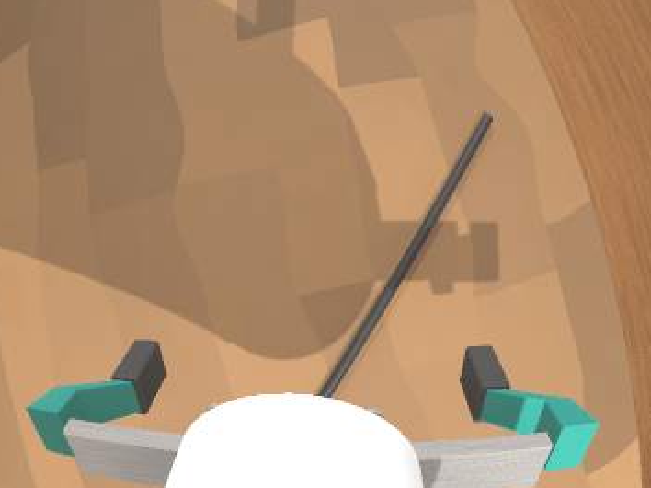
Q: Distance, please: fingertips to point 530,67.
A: About 0.19 m.
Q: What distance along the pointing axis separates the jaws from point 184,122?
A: About 0.09 m.
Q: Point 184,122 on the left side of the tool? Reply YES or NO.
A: YES.
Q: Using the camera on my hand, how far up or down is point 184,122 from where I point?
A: Up: 0.07 m.
